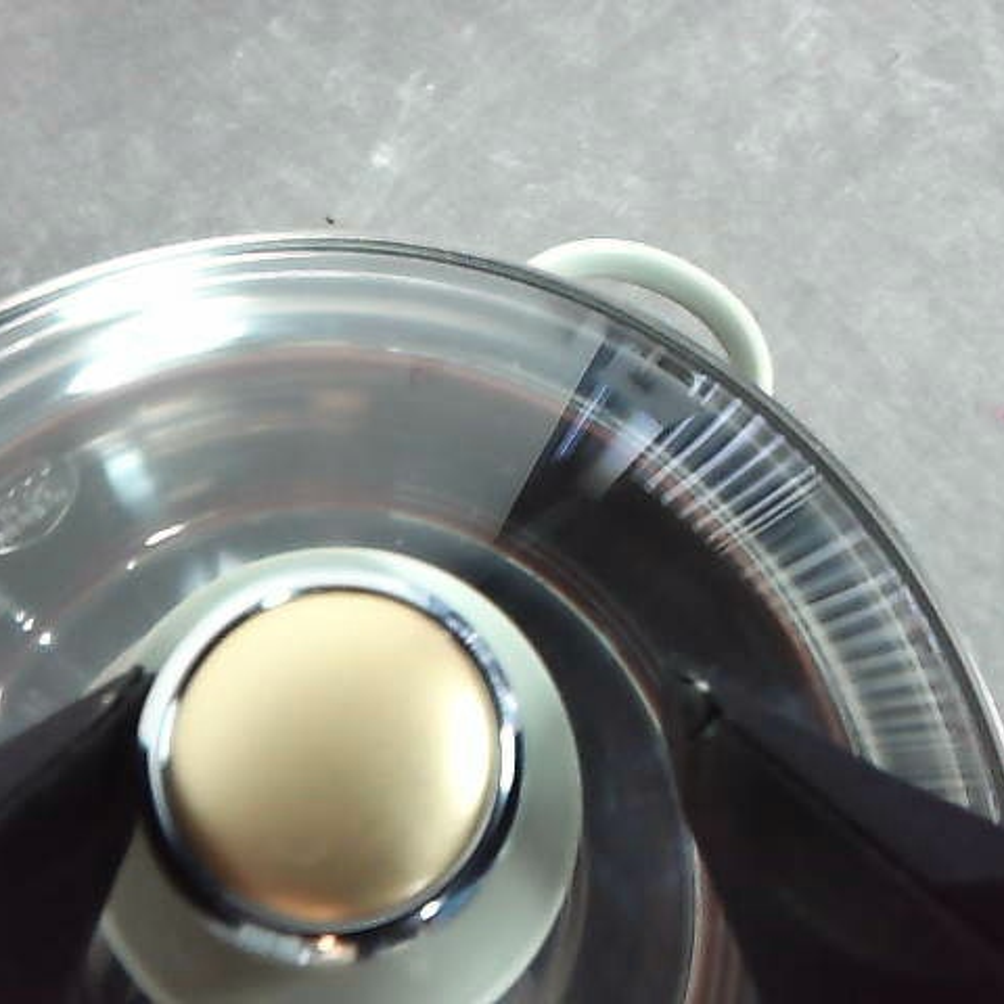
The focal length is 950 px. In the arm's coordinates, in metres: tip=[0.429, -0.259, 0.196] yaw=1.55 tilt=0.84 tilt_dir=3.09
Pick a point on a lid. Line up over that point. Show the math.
Lid: pixel (80, 482)
Where the gripper would land: (408, 695)
Error right in the image ≈ -0.071 m
Error up in the image ≈ 0.065 m
Image right, in the arm's axes = (cos(yaw), sin(yaw)) = (cos(1.55), sin(1.55)) = (0.021, 1.000)
Image up, in the arm's axes = (-sin(yaw), cos(yaw)) = (-1.000, 0.021)
Move = error right * image right + error up * image up = -0.071 * (0.021, 1.000) + 0.065 * (-1.000, 0.021) = (-0.066, -0.070) m
New position = tip + move = (0.429, -0.259) + (-0.066, -0.070) = (0.363, -0.329) m
Length of the move = sqrt((-0.066)^2 + (-0.070)^2) = 0.096 m
Lined up before the move (within 0.02 m)? 0.096 >= 0.02, so no
